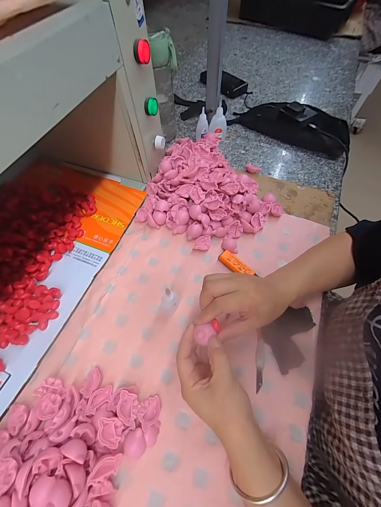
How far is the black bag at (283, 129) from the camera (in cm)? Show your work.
Opposite edges: (233, 113), (349, 151)
Physical size ~ 33.6 cm
Size in pixels = sqrt((349 - 233)**2 + (151 - 113)**2) = 122 px
Focal length ~ 220 px
Depth = focal length * physical size / size in pixels = 220 * 33.6 / 122 = 60.6 cm
